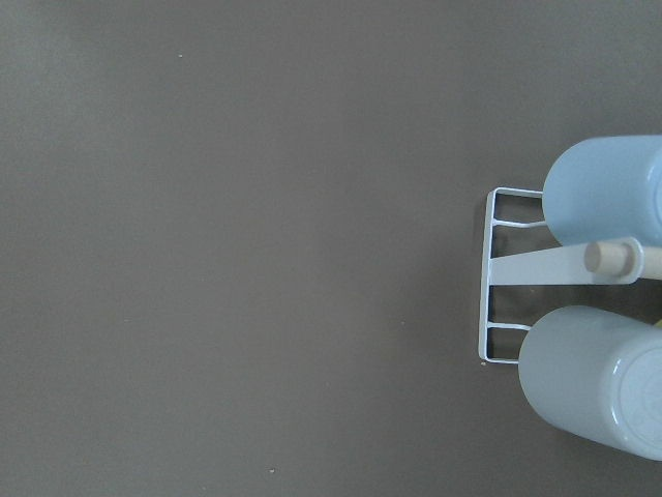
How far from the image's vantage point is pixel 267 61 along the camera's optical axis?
0.380 metres

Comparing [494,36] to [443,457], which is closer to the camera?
[443,457]

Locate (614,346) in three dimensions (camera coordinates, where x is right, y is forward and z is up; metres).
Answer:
(0.131, 0.222, -0.044)

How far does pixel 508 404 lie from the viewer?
0.364m

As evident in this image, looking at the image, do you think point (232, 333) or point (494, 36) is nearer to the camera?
point (232, 333)

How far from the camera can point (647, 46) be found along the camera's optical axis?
0.392 meters

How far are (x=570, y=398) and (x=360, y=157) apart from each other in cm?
22.2

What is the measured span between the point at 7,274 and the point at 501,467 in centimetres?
39.8

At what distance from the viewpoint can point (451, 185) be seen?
1.235 ft

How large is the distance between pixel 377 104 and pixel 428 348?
194 millimetres

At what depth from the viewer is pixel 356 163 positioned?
1.232ft

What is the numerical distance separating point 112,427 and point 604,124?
1.462ft

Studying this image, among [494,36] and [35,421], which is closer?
[35,421]

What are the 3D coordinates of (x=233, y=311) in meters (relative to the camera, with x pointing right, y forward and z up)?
(-0.074, 0.363, -0.045)

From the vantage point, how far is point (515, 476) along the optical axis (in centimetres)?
36.0

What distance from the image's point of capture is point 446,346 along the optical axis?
36.7 cm

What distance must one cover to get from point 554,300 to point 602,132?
0.141 metres

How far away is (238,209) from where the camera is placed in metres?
0.370

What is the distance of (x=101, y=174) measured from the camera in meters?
0.369

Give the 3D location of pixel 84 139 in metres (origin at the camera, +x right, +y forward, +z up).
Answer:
(-0.191, 0.371, 0.086)

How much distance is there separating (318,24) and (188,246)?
0.204 m
